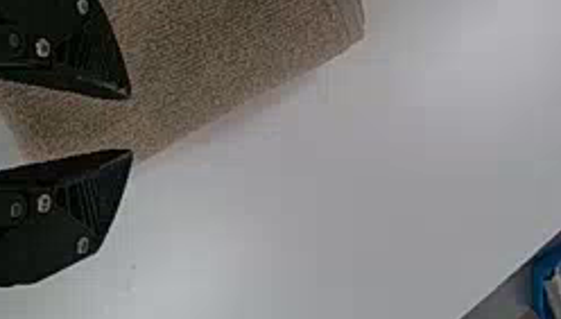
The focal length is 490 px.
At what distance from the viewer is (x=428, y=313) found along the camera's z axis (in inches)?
16.63

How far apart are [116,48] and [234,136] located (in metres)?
0.12

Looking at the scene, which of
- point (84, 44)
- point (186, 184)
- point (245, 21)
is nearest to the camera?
point (84, 44)

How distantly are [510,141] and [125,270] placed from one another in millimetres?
289

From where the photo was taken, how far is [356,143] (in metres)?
0.32

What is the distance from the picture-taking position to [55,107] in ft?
0.73

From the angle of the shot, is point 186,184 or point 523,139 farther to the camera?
point 523,139

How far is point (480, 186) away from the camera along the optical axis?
1.249 ft

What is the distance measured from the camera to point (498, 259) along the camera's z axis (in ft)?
1.40

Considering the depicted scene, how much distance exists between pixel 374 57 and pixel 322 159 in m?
0.07

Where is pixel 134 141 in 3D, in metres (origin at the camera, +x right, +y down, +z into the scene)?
(-0.071, -0.009, 0.241)

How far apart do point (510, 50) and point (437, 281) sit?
19.5 cm

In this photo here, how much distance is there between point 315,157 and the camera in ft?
1.04

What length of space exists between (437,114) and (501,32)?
0.07 metres

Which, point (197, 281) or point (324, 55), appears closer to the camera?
point (324, 55)

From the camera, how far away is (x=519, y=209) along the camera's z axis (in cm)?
40.8

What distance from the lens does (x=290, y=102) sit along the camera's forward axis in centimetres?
29.4

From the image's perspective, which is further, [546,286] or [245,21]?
[546,286]

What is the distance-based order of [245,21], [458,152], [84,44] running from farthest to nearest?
[458,152] > [245,21] > [84,44]

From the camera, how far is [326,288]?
37.0cm

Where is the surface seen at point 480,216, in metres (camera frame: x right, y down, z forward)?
(0.162, 0.045, 0.395)

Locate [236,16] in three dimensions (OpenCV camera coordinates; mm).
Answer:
(-21, -68, 229)

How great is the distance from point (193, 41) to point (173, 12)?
0.02 metres
